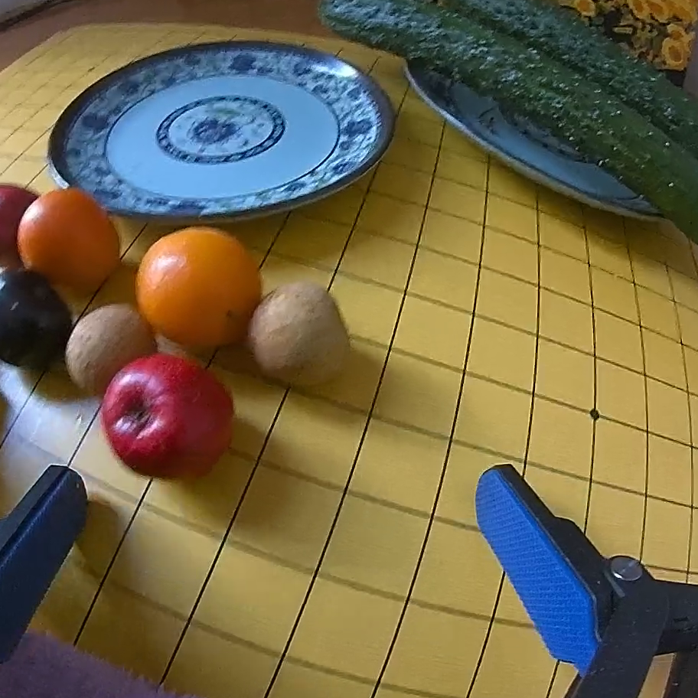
If the image is rotated 180 degrees, which side of the kiwi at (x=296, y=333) does the apple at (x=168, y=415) end up on: right or left? Right.
Moving the apple which way, right or left, would make it more off-centre in the picture? Left.
